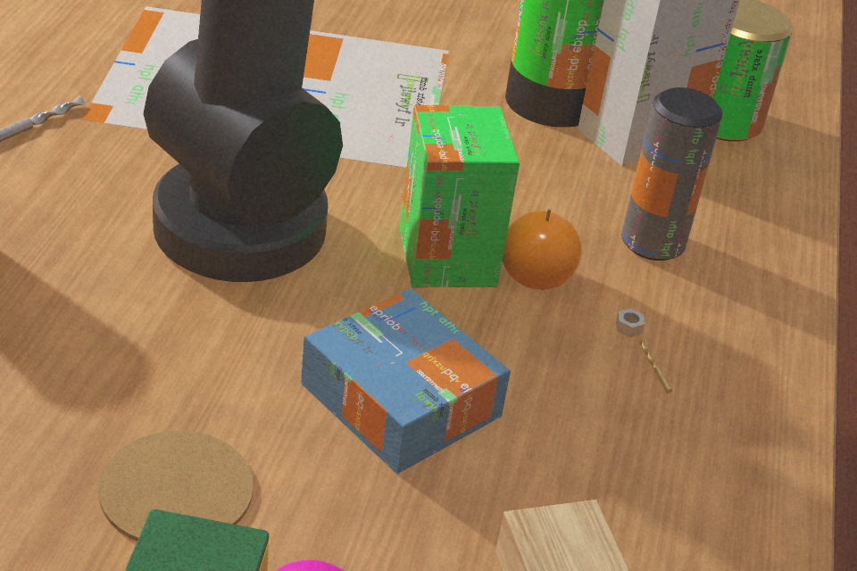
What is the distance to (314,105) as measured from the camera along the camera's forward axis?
989mm

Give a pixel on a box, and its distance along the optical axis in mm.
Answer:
(403, 378), 916 mm

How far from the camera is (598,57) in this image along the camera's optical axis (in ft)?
3.965

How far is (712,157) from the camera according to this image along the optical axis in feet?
4.106

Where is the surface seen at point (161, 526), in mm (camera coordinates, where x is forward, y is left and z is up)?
(804, 154, -139)

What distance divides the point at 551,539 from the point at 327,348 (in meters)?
0.205

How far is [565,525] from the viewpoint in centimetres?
83.7

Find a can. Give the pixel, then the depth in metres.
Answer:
(751, 69), 1.224 metres

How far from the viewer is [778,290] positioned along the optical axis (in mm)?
1108

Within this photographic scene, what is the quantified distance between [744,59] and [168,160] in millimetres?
504

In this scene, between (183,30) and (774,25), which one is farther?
(183,30)

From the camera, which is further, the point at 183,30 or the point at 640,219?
the point at 183,30

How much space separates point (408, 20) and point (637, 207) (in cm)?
40.0

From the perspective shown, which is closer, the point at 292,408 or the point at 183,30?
the point at 292,408

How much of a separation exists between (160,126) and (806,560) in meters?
0.542

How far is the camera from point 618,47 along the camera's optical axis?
118.3cm

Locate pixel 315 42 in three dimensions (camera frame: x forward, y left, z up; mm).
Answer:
(1336, 108, 233)

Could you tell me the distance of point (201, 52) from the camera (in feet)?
3.210

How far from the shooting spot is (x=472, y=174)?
3.284 ft
